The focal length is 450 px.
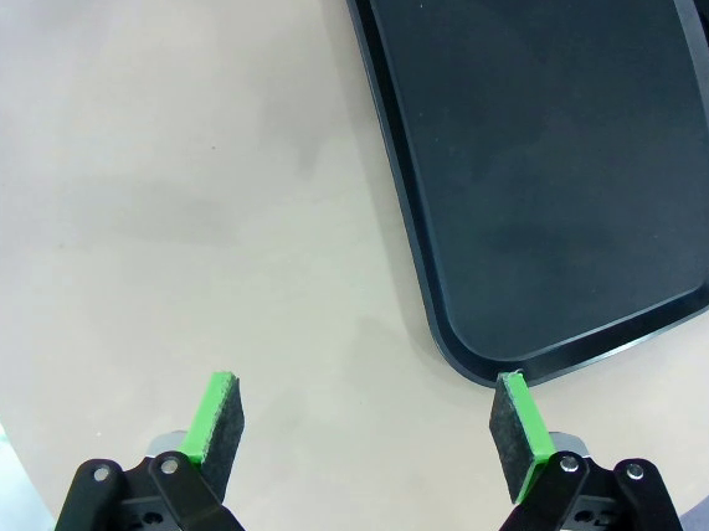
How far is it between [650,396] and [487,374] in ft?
0.512

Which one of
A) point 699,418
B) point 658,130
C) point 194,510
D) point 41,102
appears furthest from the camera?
point 699,418

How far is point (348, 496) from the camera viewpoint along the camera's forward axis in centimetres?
27.7

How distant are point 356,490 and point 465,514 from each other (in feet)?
0.281

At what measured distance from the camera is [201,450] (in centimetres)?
9.5

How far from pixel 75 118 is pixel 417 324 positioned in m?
0.245

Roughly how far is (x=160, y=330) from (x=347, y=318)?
4.43 inches

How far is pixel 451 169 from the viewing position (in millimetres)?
245

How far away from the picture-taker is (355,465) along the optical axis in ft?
0.896

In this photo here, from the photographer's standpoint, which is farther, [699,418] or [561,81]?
[699,418]

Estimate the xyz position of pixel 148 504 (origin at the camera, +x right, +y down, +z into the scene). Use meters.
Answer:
(-0.046, 0.052, 0.082)

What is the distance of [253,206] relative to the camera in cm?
24.4

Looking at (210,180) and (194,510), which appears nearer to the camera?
(194,510)

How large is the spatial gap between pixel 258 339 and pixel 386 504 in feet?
0.482

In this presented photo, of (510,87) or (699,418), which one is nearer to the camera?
(510,87)

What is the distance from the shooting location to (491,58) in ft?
0.773

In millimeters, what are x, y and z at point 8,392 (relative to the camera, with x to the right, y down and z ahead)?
(-255, 91, 249)

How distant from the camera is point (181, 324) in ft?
0.823

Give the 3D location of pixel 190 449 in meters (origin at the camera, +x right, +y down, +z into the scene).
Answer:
(-0.039, 0.043, 0.094)

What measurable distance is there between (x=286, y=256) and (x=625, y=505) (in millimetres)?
208

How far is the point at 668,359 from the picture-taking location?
0.282 m

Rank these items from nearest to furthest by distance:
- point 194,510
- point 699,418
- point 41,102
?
point 194,510
point 41,102
point 699,418

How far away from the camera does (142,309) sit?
9.75 inches
